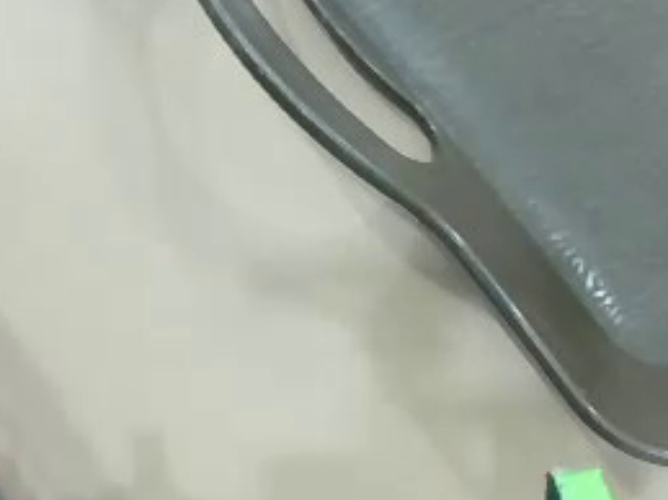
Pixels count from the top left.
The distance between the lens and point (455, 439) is 243mm.
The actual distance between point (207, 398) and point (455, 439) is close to 68mm.
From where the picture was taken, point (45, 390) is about 255mm away.
